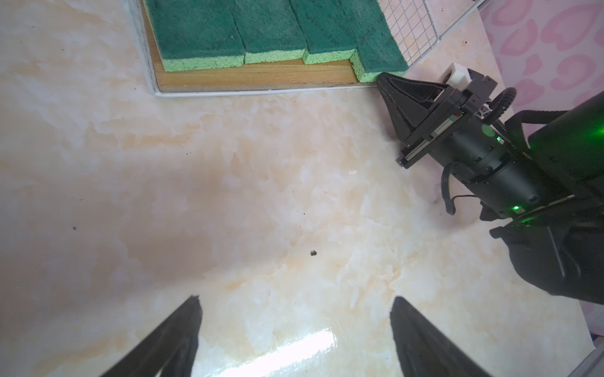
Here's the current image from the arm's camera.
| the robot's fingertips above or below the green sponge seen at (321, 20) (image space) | below |
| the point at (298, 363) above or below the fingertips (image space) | below |
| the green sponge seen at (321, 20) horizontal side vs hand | right |
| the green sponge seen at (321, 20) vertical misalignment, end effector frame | up by 14.1 centimeters |
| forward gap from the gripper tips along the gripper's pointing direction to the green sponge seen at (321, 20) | 23.7 centimeters |
